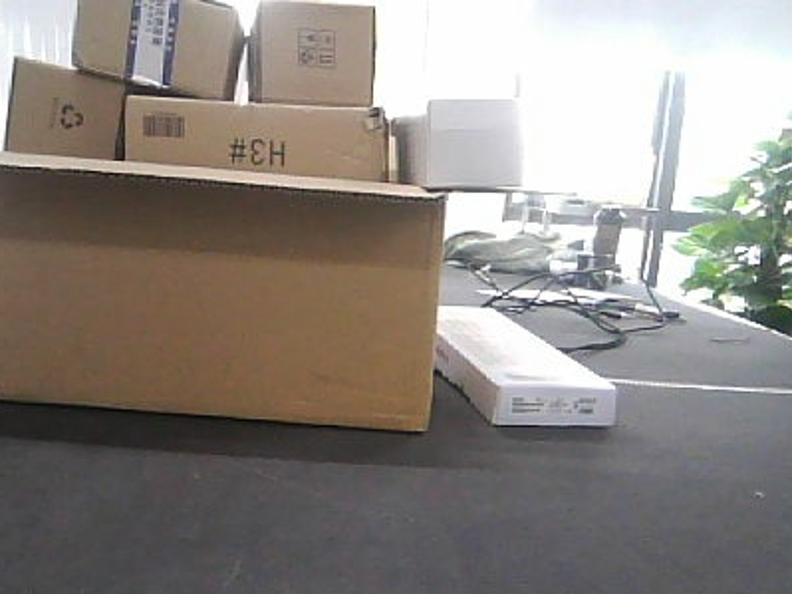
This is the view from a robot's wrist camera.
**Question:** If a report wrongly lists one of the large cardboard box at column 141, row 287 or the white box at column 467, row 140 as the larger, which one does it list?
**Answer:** The white box

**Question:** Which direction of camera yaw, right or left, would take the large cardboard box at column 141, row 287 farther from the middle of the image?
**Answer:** Right

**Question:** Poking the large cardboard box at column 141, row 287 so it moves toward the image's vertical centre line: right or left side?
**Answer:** Left

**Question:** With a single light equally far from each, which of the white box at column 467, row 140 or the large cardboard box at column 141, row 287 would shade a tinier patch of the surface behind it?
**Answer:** The white box

